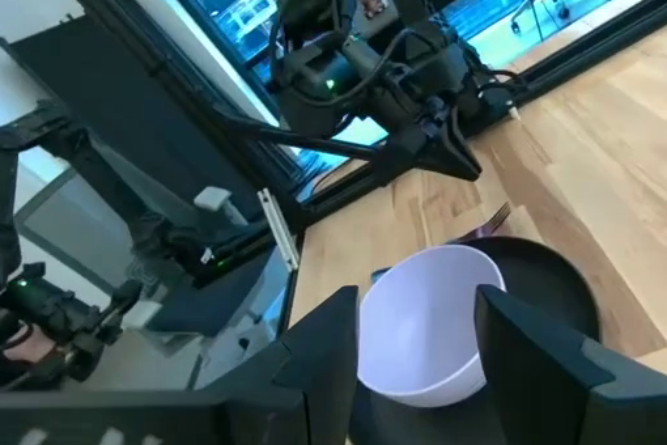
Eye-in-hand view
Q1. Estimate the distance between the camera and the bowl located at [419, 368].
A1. 39.2 cm.

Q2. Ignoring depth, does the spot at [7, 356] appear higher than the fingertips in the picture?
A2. No.

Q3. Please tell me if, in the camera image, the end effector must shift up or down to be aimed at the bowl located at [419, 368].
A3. Down.

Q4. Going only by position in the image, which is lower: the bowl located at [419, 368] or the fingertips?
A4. The bowl located at [419, 368].

